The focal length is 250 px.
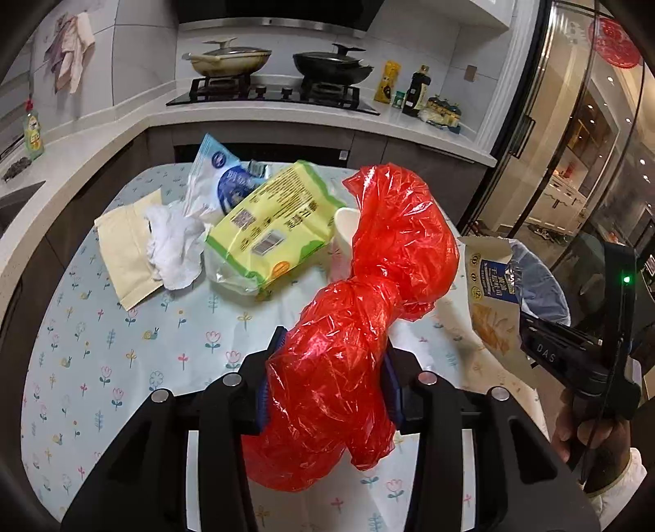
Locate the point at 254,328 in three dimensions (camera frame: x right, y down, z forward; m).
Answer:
(-0.076, 0.064, 0.244)

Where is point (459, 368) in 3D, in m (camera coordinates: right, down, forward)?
(0.150, 0.118, 0.245)

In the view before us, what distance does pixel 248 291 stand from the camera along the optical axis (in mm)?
225

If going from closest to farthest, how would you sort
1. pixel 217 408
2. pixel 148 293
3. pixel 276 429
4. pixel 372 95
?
pixel 217 408
pixel 276 429
pixel 148 293
pixel 372 95

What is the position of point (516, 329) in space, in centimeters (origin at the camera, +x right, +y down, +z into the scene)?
(16.0, 5.4, 16.6)

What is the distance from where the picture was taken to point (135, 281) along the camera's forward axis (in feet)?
0.734

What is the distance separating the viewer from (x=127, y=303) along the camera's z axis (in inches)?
8.62

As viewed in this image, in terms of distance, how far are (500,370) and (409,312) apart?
0.242 meters

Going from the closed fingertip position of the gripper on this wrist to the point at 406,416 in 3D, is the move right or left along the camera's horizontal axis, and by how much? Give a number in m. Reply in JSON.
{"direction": "right", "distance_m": 0.023}

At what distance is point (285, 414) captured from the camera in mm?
81

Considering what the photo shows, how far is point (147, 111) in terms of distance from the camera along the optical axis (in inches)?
21.69

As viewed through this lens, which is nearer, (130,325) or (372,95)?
(130,325)

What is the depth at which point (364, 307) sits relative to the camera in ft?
0.338

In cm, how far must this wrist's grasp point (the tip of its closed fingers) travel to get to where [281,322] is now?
13.6

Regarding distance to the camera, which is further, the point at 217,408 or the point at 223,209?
the point at 223,209

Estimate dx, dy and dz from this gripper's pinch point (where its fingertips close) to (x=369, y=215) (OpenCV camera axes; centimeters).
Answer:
(2.2, -6.2, 0.2)

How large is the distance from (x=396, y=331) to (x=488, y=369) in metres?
0.135

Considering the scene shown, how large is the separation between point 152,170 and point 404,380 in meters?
0.609

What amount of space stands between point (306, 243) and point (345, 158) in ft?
2.095

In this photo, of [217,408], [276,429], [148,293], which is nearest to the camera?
[217,408]

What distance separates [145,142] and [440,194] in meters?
1.131

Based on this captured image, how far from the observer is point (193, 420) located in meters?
0.061

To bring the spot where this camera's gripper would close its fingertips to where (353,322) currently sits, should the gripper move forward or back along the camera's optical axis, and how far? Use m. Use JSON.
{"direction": "back", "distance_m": 0.033}

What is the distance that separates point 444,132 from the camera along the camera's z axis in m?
0.889

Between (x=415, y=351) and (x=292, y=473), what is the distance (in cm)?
20.4

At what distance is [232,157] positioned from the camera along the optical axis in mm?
245
